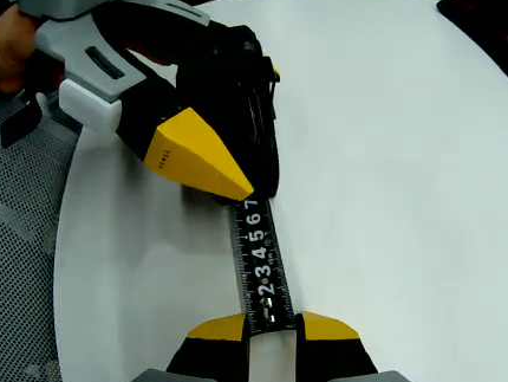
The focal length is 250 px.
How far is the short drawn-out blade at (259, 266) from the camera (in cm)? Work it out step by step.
Real span ≈ 2.1 cm
Opposite edges: (239, 270), (281, 263)
Span in pixels = √((281 − 239)² + (270 − 263)²) = 43 px
Depth = focal length × real span ÷ span in pixels = 250 × 2.1 ÷ 43 = 12.2 cm
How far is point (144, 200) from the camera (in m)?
0.166
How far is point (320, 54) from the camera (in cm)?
22.2
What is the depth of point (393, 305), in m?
0.123
